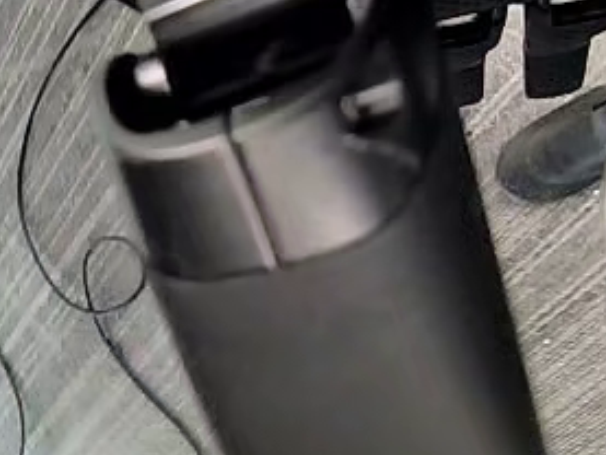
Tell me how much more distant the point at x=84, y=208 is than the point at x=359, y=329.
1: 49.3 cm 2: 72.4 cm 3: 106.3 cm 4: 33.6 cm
2
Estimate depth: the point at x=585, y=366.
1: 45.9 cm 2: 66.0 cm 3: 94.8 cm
2
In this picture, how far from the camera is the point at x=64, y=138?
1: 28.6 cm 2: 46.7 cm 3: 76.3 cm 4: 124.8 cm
3
